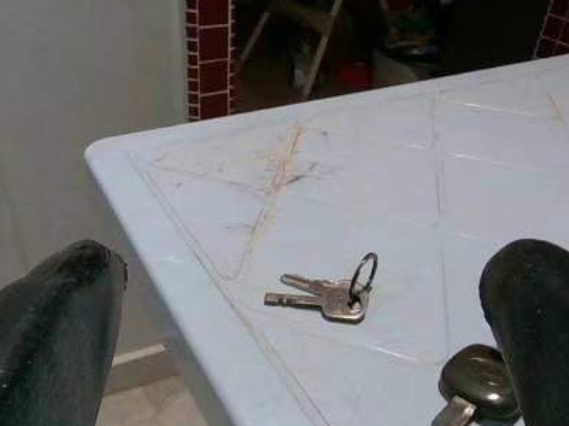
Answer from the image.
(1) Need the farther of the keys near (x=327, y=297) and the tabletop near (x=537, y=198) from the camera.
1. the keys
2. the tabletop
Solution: 2.
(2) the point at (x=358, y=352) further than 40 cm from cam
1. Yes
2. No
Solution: 2.
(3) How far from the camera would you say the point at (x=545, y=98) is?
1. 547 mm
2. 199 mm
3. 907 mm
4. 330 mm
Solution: 1.
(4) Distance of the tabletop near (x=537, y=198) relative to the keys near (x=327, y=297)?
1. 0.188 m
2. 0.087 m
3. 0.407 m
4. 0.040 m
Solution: 1.
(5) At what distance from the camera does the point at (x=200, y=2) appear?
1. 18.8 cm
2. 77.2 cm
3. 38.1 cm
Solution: 2.
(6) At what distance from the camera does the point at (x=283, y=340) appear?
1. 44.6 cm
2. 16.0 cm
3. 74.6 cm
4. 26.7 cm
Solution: 4.
